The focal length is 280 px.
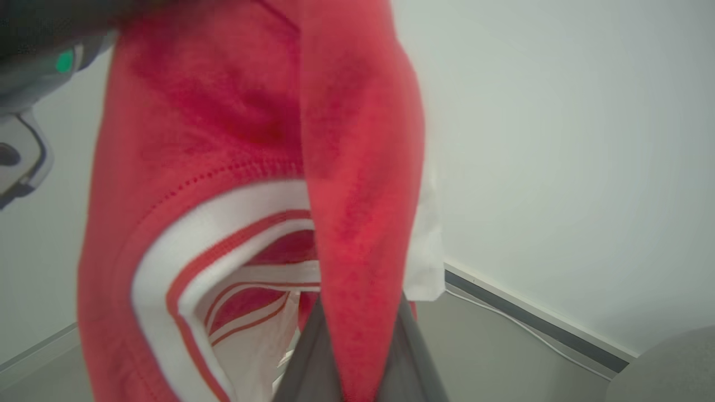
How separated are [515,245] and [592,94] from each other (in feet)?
1.082

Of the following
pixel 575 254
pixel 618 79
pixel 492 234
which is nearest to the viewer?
pixel 618 79

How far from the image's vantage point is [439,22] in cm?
52.6

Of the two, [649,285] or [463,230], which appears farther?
[463,230]

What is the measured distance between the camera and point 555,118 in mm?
469

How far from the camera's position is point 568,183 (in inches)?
19.60

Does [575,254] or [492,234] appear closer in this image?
[575,254]

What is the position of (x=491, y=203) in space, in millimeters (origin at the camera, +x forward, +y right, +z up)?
(623, 307, 42)

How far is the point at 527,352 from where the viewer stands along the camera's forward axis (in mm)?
657

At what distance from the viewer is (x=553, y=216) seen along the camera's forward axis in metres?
0.542

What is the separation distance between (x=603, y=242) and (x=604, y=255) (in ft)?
0.096

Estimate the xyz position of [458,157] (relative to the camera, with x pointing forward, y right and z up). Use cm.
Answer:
(62.7, 23.4, 14.8)

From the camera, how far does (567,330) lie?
0.627m

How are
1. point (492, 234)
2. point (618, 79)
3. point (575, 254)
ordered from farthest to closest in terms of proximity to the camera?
point (492, 234) > point (575, 254) > point (618, 79)

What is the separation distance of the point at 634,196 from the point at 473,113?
0.313 metres

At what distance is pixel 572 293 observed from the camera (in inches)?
22.95

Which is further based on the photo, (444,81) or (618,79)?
(444,81)

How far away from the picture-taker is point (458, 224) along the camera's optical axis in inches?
27.90

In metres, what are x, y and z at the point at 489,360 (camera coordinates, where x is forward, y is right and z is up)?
(0.644, 0.317, -0.332)

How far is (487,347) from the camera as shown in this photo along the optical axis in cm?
67.3

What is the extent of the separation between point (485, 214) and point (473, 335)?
317 mm

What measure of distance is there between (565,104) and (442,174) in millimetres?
277

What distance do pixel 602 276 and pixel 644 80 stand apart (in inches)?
13.98
